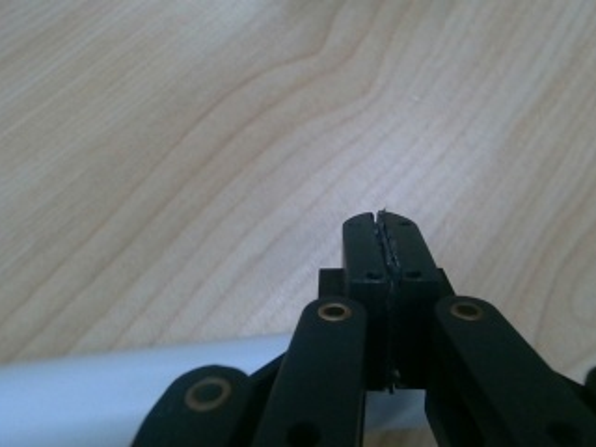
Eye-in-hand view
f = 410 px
Along the depth axis, the point at 105,250 lies beyond the white handle at pixel 53,395 by 1.3 inches.
The point at 433,127 appears at a camera distance of 5.2 inches.
Of the point at 466,321 and the point at 377,230, the one with the larger depth is the point at 377,230.
The distance from the camera to the point at 544,235 is 4.6 inches.
The estimated depth of the point at 570,129 from the camera is 5.0 inches.
The camera is separated from the point at 216,88 by 5.7 inches.
